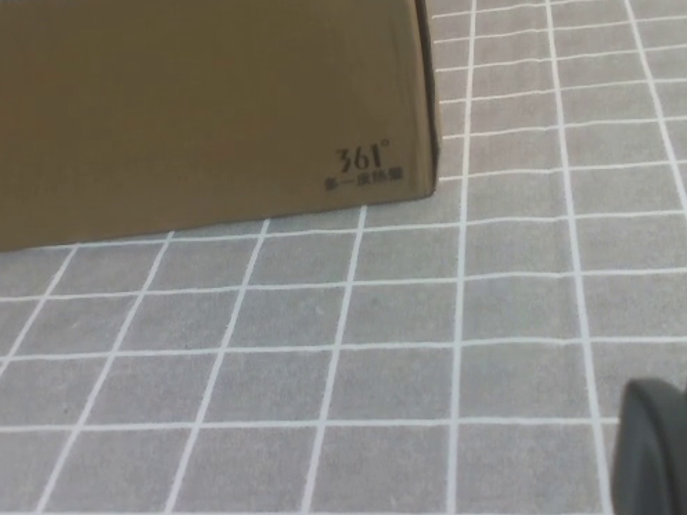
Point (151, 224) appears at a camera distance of 16.2 inches.
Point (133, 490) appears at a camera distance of 11.4 inches.
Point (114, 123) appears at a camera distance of 14.7 inches.
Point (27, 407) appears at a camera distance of 13.1 inches.
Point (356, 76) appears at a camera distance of 14.0 inches.
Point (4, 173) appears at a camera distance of 15.4 inches.
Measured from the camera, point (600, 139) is 16.4 inches away.
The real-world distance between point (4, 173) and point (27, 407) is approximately 4.7 inches.
